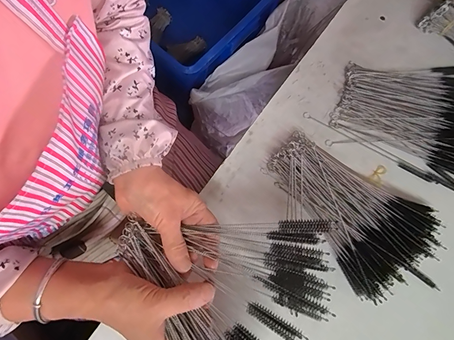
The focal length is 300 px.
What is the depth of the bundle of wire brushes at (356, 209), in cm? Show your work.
Edges: (294, 130), (405, 282)
True span ≈ 23.7 cm
Span in pixels = √((405 - 294)² + (282 - 130)²) = 188 px
Depth = focal length · true span / span in pixels = 300 · 23.7 / 188 = 37.8 cm
